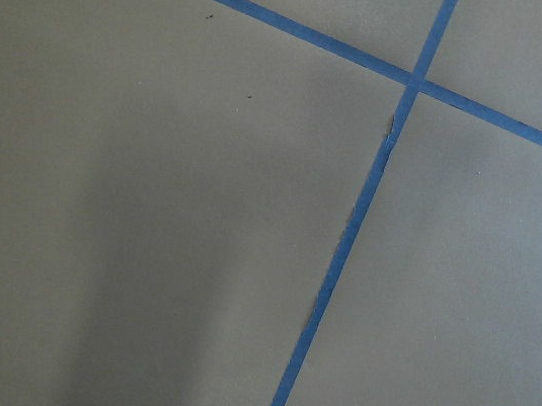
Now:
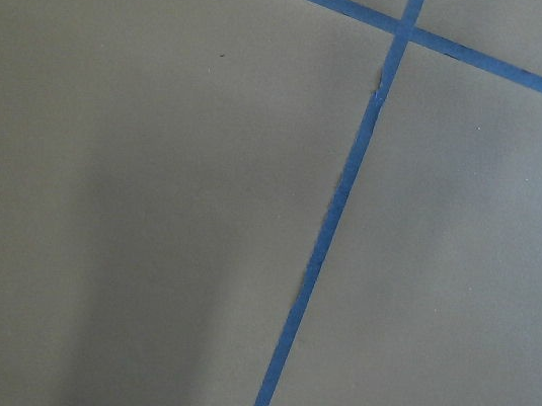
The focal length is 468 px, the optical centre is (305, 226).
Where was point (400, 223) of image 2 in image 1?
[405, 256]
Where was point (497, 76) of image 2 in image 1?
[497, 127]
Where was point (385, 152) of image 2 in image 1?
[394, 190]
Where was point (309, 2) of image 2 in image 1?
[330, 53]
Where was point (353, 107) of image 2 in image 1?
[366, 149]
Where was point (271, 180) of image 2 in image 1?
[288, 212]
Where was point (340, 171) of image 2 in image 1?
[353, 206]
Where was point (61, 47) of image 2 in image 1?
[101, 82]
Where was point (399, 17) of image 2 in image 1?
[411, 70]
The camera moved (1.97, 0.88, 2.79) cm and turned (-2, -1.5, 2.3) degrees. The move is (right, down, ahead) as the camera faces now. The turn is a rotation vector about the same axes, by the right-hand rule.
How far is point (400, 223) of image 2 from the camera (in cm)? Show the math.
In image 1: (405, 256)
Lens distortion: small
Without the rotation = (405, 256) rotated by (2, 1.5, -2.3) degrees = (419, 235)
Shift in x = 419 - 400 = 19 px
Pixels from centre = 419 - 305 = 114 px
Depth = (focal length × move right - pixels from centre × move ahead) / shift = (468 × 1.97 - 114 × 2.79) / 19 = (921.96 - 318.06) / 19 = 603.9 / 19 = 31.8 cm
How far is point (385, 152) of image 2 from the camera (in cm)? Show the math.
In image 1: (394, 190)
Lens distortion: small
Without the rotation = (394, 190) rotated by (2, 1.5, -2.3) degrees = (405, 169)
Shift in x = 405 - 385 = 20 px
Pixels from centre = 405 - 305 = 100 px
Depth = (focal length × move right - pixels from centre × move ahead) / shift = (468 × 1.97 - 100 × 2.79) / 20 = (921.96 - 279) / 20 = 642.96 / 20 = 32.1 cm
